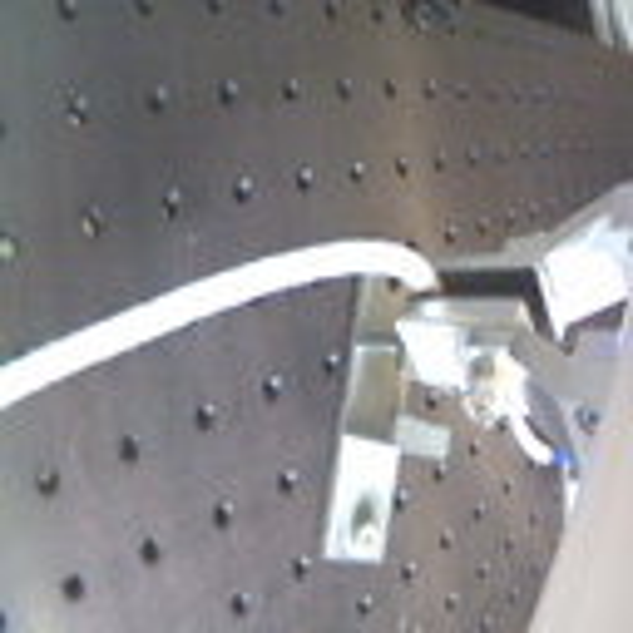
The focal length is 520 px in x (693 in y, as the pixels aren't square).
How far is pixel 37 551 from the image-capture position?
12.5cm

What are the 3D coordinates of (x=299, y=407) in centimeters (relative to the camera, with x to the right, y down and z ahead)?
(-0.4, 2.4, 17.7)

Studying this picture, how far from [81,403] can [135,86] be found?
0.07 meters

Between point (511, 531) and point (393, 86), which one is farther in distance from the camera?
point (511, 531)

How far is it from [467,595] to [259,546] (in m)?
0.12

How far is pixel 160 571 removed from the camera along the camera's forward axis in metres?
0.15

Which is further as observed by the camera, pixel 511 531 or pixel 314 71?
pixel 511 531

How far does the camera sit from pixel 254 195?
0.17 m

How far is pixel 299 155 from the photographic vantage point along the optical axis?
0.18 metres

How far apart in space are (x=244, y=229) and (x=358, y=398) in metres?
0.06

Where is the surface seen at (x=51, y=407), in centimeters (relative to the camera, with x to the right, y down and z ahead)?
(-7.1, 1.9, 12.9)

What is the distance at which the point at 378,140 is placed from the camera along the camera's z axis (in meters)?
0.20

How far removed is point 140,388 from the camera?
14.5 cm

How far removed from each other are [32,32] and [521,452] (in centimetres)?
25.9

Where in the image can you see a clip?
[378, 452]

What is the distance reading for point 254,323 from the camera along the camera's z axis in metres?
0.17

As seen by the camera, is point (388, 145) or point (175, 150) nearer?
point (175, 150)

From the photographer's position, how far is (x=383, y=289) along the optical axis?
0.20m
